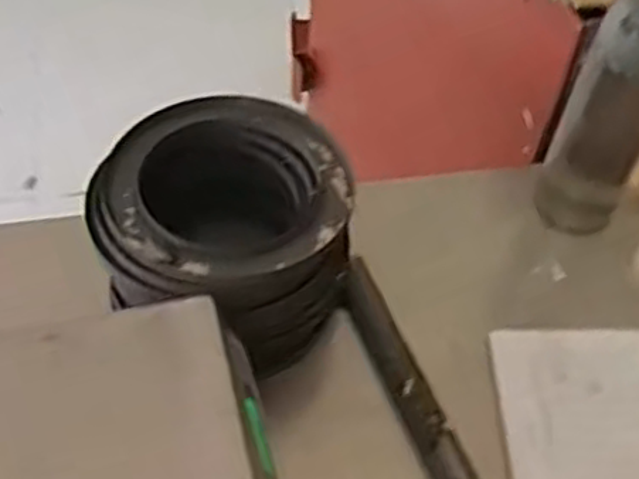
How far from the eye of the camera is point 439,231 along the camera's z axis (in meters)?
0.833

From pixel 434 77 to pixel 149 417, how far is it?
79.3 cm

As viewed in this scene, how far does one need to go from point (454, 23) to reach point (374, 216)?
0.382m

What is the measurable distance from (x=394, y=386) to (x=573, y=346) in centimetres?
15.3

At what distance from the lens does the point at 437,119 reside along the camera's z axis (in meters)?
1.288

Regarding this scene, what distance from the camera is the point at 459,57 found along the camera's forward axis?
1.149m

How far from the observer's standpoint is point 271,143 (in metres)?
0.703

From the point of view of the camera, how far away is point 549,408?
69.5cm

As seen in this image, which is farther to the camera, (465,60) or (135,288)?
(465,60)

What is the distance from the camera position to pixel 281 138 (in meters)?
0.711

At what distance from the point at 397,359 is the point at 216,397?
185 millimetres

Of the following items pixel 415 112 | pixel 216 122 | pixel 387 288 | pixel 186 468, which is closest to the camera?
pixel 186 468

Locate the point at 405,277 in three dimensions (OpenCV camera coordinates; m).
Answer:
(0.077, 0.033, 0.804)

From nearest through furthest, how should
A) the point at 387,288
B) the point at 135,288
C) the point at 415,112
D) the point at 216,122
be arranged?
the point at 135,288
the point at 216,122
the point at 387,288
the point at 415,112

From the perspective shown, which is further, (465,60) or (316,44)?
(316,44)

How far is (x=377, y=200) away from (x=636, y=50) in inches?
10.62

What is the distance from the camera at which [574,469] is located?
0.664 meters

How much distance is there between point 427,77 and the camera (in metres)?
1.241

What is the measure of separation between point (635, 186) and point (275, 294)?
1.156 feet

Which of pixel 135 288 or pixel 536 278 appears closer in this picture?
pixel 135 288

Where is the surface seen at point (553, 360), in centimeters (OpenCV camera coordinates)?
(18.5, 9.6, 71.8)

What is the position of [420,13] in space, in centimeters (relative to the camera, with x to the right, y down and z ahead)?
(12.8, -28.8, 115.1)

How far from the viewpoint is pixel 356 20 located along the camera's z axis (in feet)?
4.145
